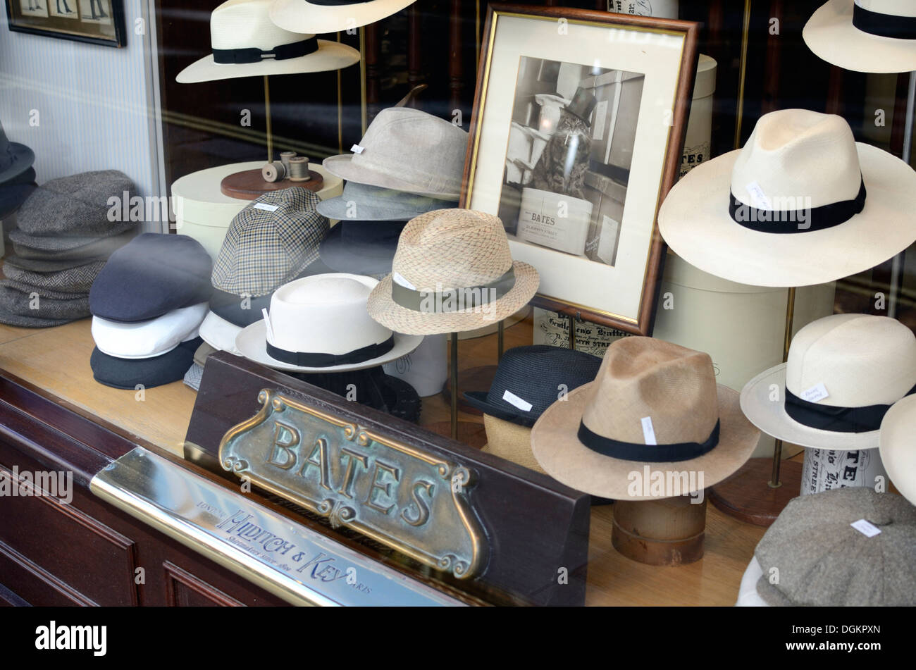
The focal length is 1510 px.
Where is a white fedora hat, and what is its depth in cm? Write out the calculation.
Pixel: (323, 327)
Endpoints: (237, 335), (421, 337)
Size in pixels = √((421 − 237)² + (337 − 335)²) = 184 px
True size ≈ 29.8 cm
Distance from the camera = focal length × true size / size in pixels = 1510 × 29.8 / 184 = 244.6 cm
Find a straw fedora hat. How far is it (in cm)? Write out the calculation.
Pixel: (645, 425)
Endpoints: (531, 441), (740, 410)
Size in pixels = √((740 − 531)² + (441 − 410)²) = 211 px
True size ≈ 29.5 cm
Distance from the camera = focal length × true size / size in pixels = 1510 × 29.5 / 211 = 211.1 cm
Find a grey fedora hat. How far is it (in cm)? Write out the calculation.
Pixel: (406, 155)
Endpoints: (326, 158), (463, 155)
Size in pixels = √((463 − 326)² + (158 − 155)²) = 137 px
True size ≈ 23.1 cm
Distance from the camera = focal length × true size / size in pixels = 1510 × 23.1 / 137 = 254.6 cm
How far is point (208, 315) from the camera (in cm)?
279.0
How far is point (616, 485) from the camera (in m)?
2.08
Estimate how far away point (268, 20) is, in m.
2.73
